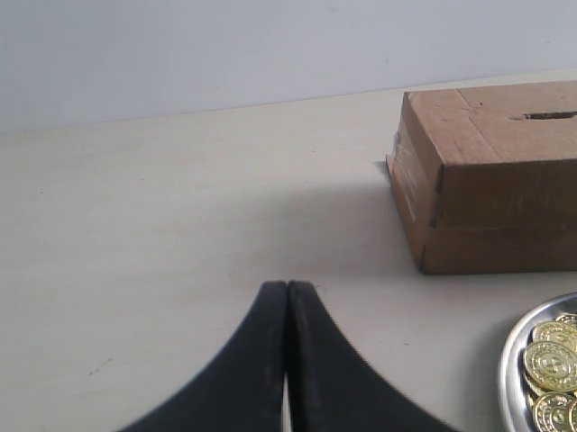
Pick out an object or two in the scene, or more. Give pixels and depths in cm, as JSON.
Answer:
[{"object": "box", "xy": [491, 189], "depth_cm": 30.8}]

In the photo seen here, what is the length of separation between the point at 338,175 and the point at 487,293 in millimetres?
210

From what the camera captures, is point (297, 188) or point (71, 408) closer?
point (71, 408)

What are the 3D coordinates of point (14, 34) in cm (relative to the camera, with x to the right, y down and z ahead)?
(-35.8, -21.3, 59.0)

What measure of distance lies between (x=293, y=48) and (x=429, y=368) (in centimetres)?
47.9

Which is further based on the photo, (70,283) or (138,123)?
(138,123)

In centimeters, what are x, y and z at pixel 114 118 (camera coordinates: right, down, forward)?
(-26.1, -11.7, 67.4)

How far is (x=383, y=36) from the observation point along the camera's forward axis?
2.101 ft

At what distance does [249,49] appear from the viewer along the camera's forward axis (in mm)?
633

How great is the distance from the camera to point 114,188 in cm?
51.9

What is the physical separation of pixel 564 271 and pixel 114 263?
381 mm

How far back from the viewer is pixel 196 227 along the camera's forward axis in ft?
1.460

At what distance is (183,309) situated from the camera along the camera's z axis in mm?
358

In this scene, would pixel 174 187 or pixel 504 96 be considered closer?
pixel 504 96

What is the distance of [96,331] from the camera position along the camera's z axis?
34.7 centimetres

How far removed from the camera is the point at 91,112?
665mm

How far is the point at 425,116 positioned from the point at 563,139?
97 mm

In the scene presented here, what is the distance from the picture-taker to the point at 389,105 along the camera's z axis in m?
0.644
